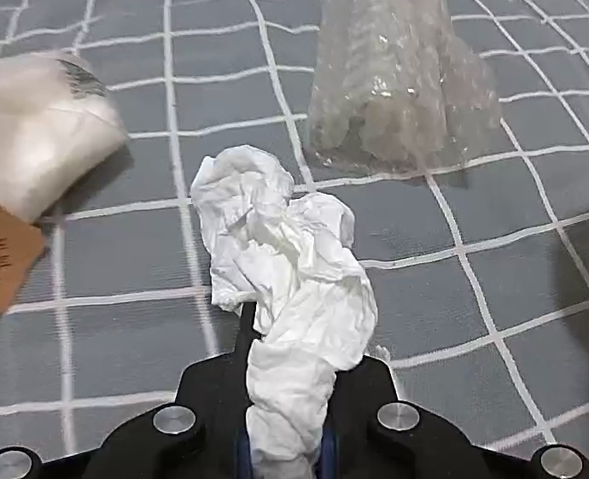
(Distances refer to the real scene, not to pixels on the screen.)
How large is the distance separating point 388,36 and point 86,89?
0.402 ft

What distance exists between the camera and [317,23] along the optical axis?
0.888 feet

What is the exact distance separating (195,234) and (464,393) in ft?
0.354

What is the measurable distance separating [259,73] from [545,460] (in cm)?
21.2

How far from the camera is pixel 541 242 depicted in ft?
0.636

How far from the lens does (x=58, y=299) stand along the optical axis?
170 mm

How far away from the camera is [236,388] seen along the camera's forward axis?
8.8 centimetres

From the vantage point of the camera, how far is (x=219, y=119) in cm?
22.1

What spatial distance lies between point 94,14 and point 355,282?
0.255 m

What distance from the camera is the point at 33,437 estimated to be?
0.143m

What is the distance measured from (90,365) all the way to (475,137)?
0.168 m

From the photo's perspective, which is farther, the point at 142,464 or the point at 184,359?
the point at 184,359

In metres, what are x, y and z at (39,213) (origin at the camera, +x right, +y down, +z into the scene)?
(-0.091, -0.008, 0.173)

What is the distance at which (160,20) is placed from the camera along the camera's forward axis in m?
0.265

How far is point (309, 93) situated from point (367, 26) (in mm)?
43

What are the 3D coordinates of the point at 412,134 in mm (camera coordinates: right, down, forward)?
(45, -39, 192)

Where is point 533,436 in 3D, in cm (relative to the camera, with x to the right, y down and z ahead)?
(7.6, 6.4, 14.8)

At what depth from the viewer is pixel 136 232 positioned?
0.613 feet

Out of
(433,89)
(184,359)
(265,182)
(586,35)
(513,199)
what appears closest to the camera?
(265,182)

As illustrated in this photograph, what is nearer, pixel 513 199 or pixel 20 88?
pixel 20 88

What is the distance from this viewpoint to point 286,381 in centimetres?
8.9

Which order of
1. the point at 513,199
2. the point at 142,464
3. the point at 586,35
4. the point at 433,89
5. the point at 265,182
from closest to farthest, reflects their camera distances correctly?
the point at 142,464 → the point at 265,182 → the point at 433,89 → the point at 513,199 → the point at 586,35

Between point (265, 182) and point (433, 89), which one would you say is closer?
point (265, 182)
